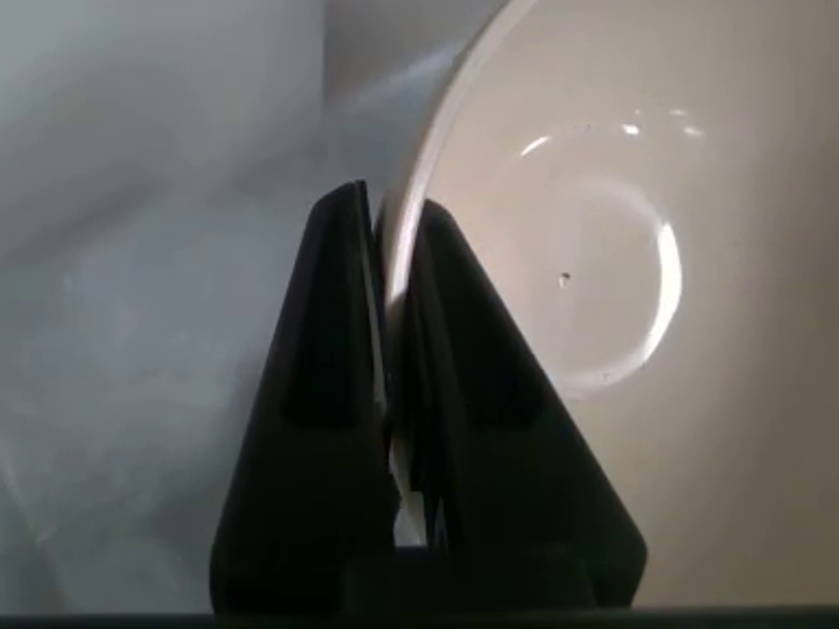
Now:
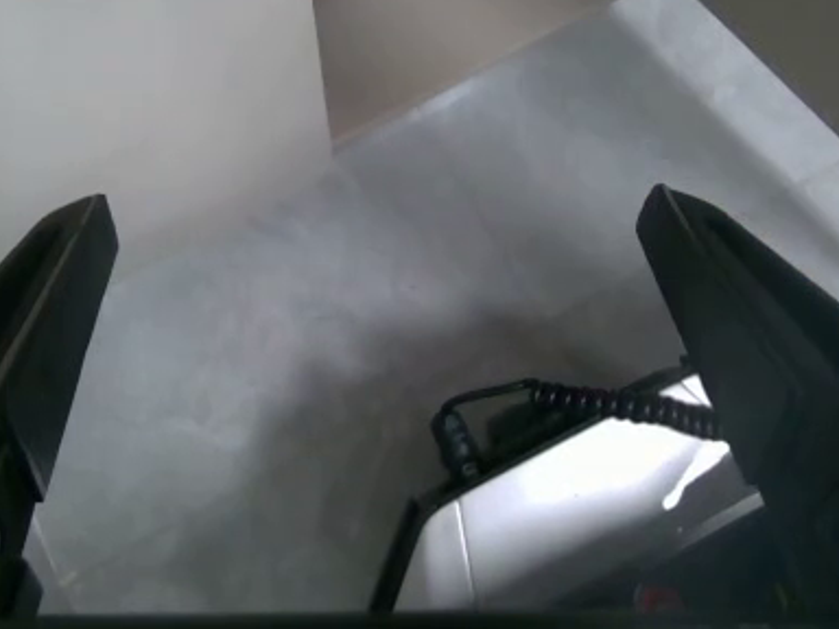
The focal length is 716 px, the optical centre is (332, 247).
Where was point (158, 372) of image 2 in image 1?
[137, 332]
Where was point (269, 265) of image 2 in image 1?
[251, 227]
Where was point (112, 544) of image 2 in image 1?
[90, 503]
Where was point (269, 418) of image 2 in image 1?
[249, 379]
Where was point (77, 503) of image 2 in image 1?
[54, 462]
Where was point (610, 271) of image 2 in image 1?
hidden
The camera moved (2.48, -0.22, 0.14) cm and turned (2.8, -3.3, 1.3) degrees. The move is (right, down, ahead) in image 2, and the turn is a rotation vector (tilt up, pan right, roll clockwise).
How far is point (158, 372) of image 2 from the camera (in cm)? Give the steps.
Match in image 1: (137, 332)
Lens distortion: small
Without the rotation = (137, 332) rotated by (-2.8, 3.3, -1.3) degrees = (182, 370)
Disparity in x = 182 − 158 = 24 px
Pixels from centre = 182 − 332 = -150 px
Depth = (focal length × move right − pixels from centre × move ahead) ÷ disparity = (716 × 2.48 − (-150) × 0.14) ÷ 24 = (1775.68 − (-21)) ÷ 24 = 1796.68 ÷ 24 = 74.9 cm
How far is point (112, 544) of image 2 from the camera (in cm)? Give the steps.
Match in image 1: (90, 503)
Lens distortion: small
Without the rotation = (90, 503) rotated by (-2.8, 3.3, -1.3) degrees = (137, 543)
Disparity in x = 137 − 112 = 25 px
Pixels from centre = 137 − 332 = -195 px
Depth = (focal length × move right − pixels from centre × move ahead) ÷ disparity = (716 × 2.48 − (-195) × 0.14) ÷ 25 = (1775.68 − (-27.3)) ÷ 25 = 1802.98 ÷ 25 = 72.1 cm
